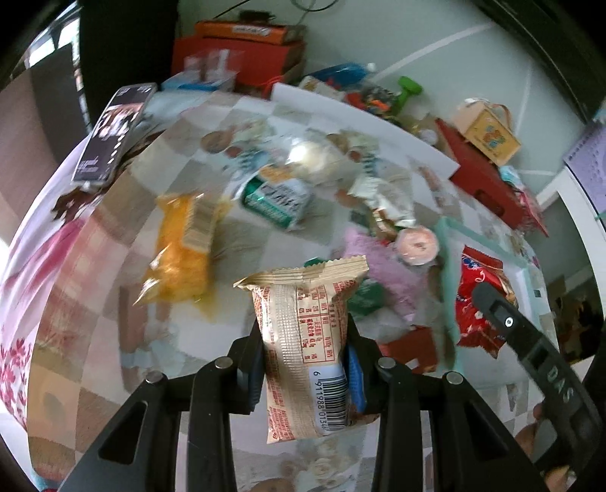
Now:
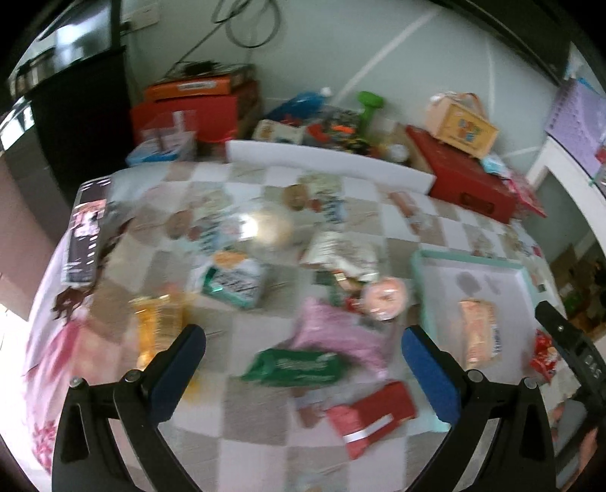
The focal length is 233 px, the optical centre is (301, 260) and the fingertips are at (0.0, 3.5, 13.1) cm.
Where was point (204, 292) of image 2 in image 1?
[243, 201]
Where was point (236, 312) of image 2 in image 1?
[271, 229]
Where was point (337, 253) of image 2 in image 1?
[381, 193]
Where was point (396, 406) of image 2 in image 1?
[420, 353]
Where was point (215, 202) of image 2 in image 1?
[258, 130]
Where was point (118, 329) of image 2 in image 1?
[130, 230]
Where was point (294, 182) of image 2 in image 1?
[336, 132]
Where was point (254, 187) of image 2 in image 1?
[298, 126]
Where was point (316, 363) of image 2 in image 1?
[360, 286]
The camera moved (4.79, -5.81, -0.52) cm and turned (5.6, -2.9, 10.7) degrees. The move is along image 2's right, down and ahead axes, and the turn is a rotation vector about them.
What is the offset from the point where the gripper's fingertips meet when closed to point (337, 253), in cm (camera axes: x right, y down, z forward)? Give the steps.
Same point in image 1: (381, 193)
Lens distortion: too large to triangulate
Depth by eye ~ 24.4 cm
Right of the camera = (x - centre x) * depth / focal length = (337 - 301) * 24.4 / 233 = 3.8 cm
Down from the camera = (y - centre y) * depth / focal length = (253 - 260) * 24.4 / 233 = -0.7 cm
Offset = (right, down, depth) - fingertips = (3.8, -0.7, 24.4) - (0.0, 3.5, 13.1) = (3.8, -4.2, 11.3) cm
Is that point where the fingertips would close? no
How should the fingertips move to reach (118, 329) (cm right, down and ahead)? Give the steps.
Same point in image 1: (130, 230)
Lens distortion: too large to triangulate
Depth by eye ~ 18.8 cm
Right of the camera ~ -20.0 cm
Down from the camera ~ 7.6 cm
Offset = (right, down, depth) - fingertips = (-20.0, 7.6, 18.8) - (0.0, 3.5, 13.1) = (-20.0, 4.1, 5.7) cm
Is that point where the fingertips would close? no
